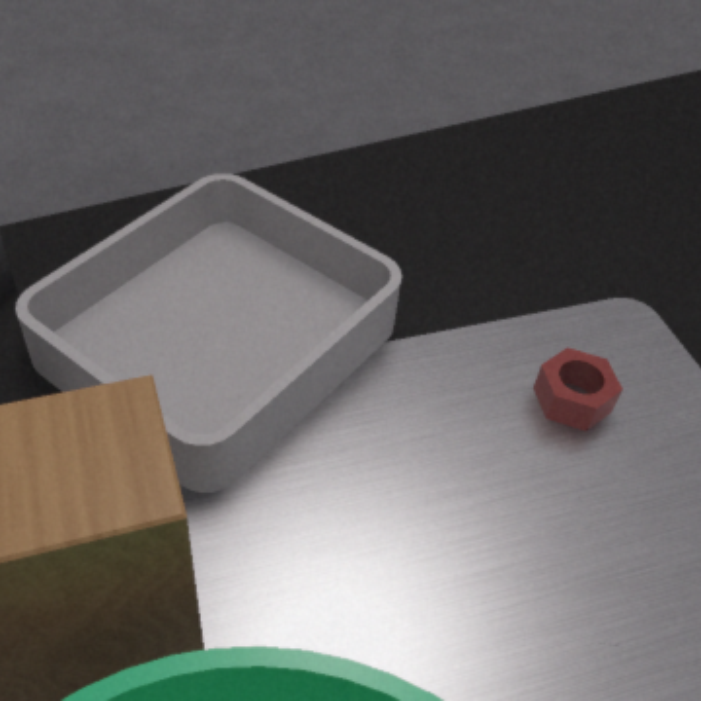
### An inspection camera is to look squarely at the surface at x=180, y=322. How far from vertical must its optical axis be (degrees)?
0

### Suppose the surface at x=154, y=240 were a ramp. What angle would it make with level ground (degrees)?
90

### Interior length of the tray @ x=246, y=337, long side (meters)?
0.107

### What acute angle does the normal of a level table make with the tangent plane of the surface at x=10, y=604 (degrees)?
0

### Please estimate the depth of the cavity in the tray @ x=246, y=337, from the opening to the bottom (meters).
0.023

